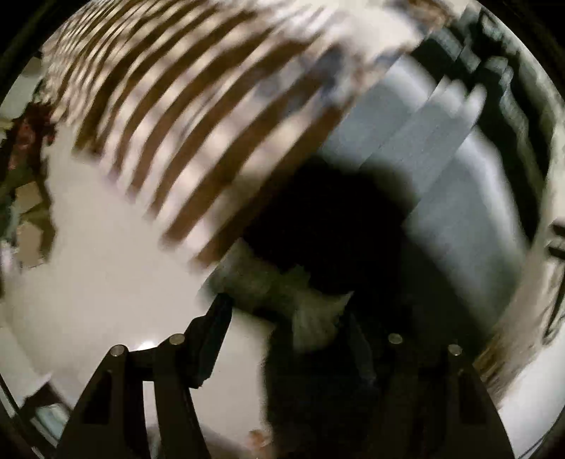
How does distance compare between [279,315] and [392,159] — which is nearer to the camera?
[392,159]

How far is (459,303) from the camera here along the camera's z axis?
0.374 ft

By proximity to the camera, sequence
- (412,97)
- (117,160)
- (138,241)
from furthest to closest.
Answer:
1. (138,241)
2. (117,160)
3. (412,97)

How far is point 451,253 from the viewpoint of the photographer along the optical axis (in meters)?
0.109

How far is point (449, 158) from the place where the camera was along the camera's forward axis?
0.096 metres

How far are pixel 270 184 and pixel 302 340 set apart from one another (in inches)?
3.55

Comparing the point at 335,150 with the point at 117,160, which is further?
the point at 117,160

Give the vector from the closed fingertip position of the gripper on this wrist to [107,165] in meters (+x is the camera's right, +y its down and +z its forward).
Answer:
(-0.160, -0.102, 0.008)

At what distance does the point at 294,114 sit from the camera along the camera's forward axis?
0.103 m

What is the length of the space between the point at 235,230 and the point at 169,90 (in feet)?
0.351

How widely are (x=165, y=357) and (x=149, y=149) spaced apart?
0.129 metres

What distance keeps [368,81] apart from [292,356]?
171 millimetres

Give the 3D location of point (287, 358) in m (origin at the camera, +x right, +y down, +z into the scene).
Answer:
(0.002, 0.073, 0.118)

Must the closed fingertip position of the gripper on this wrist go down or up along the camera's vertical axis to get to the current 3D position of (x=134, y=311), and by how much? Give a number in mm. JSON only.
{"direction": "down", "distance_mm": 42}

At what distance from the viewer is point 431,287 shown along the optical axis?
11.4cm

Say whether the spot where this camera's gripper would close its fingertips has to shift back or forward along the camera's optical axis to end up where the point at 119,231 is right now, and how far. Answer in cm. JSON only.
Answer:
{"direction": "forward", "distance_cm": 3.5}

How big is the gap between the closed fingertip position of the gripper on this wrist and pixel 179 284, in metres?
0.102

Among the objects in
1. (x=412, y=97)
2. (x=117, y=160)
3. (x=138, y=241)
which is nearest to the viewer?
(x=412, y=97)

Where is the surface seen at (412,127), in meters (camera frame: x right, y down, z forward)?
(0.074, -0.064, 0.096)

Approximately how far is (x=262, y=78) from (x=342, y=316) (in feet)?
0.473

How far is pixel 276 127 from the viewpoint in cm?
10.6

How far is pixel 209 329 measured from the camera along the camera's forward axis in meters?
0.087

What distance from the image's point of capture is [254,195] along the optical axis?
117 millimetres

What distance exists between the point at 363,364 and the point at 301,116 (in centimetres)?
12.5

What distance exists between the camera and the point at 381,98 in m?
0.095

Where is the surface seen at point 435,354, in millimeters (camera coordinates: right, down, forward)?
(62, 47, 63)

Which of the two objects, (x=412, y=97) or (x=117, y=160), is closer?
(x=412, y=97)
